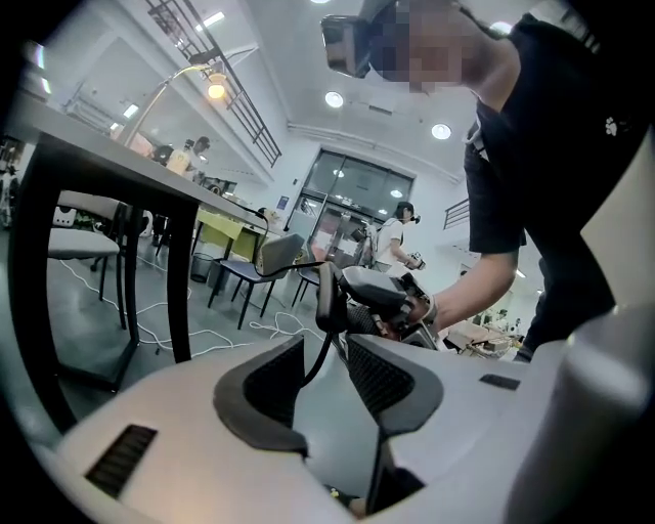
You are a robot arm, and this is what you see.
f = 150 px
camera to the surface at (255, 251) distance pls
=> around 6.1 feet
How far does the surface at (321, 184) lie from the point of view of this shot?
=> around 16.0 feet
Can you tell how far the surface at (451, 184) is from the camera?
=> around 13.8 feet
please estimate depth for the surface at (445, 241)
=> around 12.2 feet
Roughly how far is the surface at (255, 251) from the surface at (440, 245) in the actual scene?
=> around 15.4 feet
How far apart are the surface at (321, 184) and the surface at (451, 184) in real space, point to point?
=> around 14.9 feet
